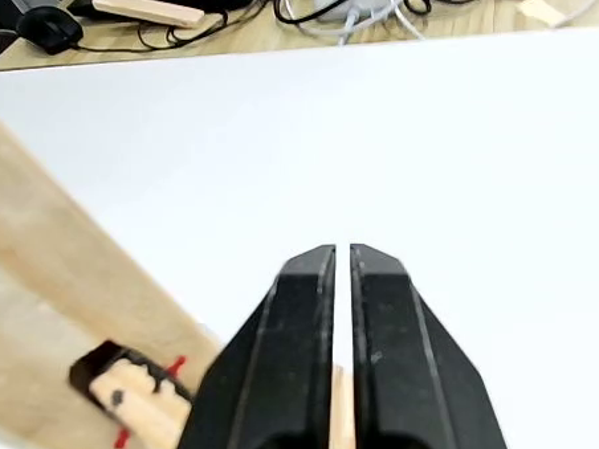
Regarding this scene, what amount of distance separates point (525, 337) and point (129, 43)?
51.7 centimetres

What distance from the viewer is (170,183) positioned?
32.2cm

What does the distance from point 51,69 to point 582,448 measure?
59.7cm

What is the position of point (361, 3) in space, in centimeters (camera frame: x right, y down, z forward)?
(6.0, -21.2, 38.4)

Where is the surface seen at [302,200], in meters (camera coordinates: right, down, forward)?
(0.003, -0.016, 0.273)

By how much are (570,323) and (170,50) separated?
18.07 inches

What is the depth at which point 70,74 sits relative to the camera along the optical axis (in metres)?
0.479

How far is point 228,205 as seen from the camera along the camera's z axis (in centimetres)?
29.0

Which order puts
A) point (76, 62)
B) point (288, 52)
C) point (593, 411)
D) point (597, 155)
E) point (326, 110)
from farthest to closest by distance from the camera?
point (76, 62) > point (288, 52) > point (326, 110) > point (597, 155) > point (593, 411)

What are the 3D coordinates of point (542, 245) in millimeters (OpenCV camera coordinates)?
(131, 11, 204)

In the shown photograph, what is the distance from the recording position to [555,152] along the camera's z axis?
236mm

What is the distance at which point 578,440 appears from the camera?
0.152 m

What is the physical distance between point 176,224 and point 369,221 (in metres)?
0.137

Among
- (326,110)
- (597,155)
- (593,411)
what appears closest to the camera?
(593,411)

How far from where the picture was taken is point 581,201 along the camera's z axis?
213mm

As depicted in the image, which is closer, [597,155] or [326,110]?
[597,155]

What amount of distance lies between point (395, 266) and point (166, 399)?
0.241ft

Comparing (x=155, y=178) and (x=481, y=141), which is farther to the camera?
(x=155, y=178)

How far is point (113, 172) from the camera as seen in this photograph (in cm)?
34.9

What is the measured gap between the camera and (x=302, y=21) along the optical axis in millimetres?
411

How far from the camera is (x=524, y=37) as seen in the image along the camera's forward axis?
305 millimetres

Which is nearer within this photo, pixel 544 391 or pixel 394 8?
pixel 544 391

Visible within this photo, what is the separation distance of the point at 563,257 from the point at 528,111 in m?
0.116
